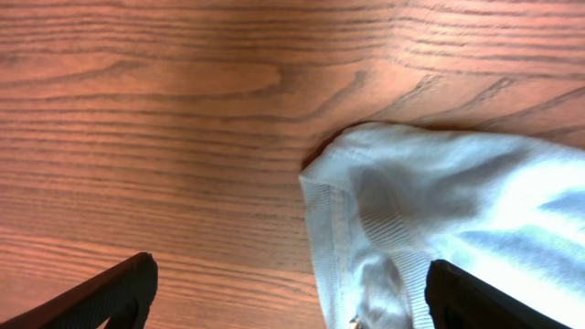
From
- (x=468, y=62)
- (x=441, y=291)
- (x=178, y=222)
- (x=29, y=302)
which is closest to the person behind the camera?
(x=441, y=291)

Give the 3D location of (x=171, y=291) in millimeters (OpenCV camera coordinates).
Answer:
(-87, 90, 209)

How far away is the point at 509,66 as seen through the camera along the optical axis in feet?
0.41

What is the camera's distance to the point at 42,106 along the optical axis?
17.0 cm

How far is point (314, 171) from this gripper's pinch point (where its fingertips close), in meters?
0.07

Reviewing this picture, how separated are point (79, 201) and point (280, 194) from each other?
0.445 ft

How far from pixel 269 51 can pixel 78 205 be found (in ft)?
0.53

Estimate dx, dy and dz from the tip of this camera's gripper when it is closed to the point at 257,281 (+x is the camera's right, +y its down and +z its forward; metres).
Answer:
(-0.023, 0.041, 0.097)

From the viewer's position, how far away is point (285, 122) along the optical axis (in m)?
0.15

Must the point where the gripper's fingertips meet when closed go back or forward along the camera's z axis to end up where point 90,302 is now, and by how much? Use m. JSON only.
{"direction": "back", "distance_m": 0.029}

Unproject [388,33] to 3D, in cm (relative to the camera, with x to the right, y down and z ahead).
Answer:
(4.1, -5.7, 12.8)

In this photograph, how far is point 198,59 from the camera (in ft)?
0.48

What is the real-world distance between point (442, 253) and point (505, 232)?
31 millimetres

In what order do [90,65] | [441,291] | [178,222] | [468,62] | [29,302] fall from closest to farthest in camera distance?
[441,291], [468,62], [90,65], [178,222], [29,302]

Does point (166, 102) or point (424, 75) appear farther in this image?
point (166, 102)

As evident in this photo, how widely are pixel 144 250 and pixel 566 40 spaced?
0.25m

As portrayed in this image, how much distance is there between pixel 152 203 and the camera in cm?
18.3

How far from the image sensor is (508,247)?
0.15m

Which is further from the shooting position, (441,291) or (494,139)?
(494,139)

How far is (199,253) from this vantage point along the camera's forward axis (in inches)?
7.54

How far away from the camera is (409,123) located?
0.459 feet

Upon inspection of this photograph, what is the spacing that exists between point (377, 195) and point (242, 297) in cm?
11.7

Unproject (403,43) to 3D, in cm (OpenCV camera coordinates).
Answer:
(4.8, -5.3, 12.8)

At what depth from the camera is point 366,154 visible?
5.76 inches

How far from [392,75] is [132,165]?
0.496ft

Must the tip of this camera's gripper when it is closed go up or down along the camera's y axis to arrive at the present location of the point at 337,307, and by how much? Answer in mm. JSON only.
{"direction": "down", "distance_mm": 55}
